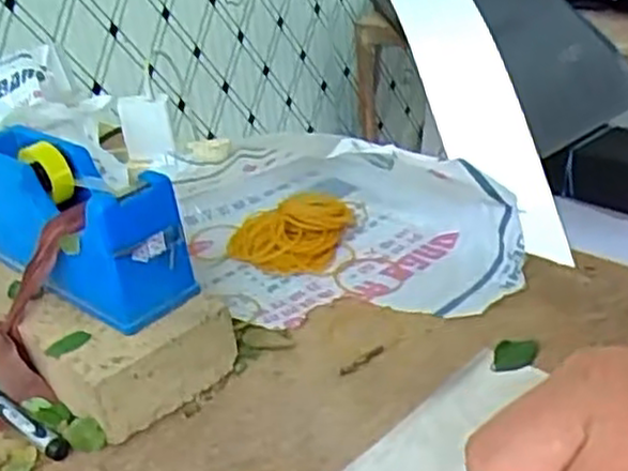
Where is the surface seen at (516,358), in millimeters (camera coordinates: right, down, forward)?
(140, 85, 563)

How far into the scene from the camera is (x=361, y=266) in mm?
683

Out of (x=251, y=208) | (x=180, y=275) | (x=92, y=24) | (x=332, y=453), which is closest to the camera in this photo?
(x=332, y=453)

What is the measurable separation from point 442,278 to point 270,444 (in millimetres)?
213

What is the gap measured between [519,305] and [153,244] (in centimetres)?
27.5

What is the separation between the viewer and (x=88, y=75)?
4.795 feet

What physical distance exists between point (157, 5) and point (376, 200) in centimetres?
98.4

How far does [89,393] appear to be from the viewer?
0.509 meters

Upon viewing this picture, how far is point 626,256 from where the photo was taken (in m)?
2.006

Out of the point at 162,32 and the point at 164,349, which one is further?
the point at 162,32

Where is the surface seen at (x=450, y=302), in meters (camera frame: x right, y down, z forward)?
(0.106, 0.052, 0.626)

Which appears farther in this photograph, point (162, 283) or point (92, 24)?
point (92, 24)

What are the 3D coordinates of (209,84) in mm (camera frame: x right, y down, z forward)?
(-223, -323, 1705)

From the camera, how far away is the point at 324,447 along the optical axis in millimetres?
513

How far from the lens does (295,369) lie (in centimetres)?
58.3

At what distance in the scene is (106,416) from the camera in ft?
1.683

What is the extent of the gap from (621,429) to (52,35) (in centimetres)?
137.6

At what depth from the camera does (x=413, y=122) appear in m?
2.194

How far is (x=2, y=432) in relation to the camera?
54.5 centimetres

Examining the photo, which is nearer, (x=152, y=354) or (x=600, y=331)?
(x=152, y=354)

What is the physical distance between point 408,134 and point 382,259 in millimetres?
1565

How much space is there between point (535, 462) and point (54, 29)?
53.20 inches

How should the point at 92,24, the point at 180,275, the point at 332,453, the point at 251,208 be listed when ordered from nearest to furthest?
the point at 332,453, the point at 180,275, the point at 251,208, the point at 92,24
